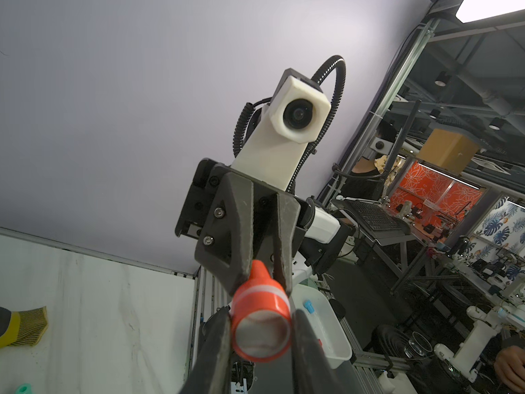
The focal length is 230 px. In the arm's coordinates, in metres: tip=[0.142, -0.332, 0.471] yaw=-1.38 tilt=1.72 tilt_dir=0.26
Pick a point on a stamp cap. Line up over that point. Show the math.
Stamp cap: at (261, 310)
Where the gripper would land: (264, 323)
Gap right in the image ≈ -0.007 m
Gap up in the image ≈ -0.008 m, after correcting for the viewing angle (in raw pixels, the point is above the landing spot)
Image right, in the arm's axes = (cos(yaw), sin(yaw)) = (cos(-1.38), sin(-1.38)) = (0.190, -0.982)
Image up, in the arm's axes = (-sin(yaw), cos(yaw)) = (0.982, 0.190)
Move = gap right × image right + gap up × image up = -0.007 × (0.190, -0.982) + (-0.008) × (0.982, 0.190) = (-0.009, 0.005) m
Goal = tip + move = (0.142, -0.332) + (-0.009, 0.005) = (0.133, -0.327) m
Length of the move = √((-0.009)² + 0.005²) = 0.010 m
Lined up before moving (within 0.02 m)? 0.010 < 0.02, so yes
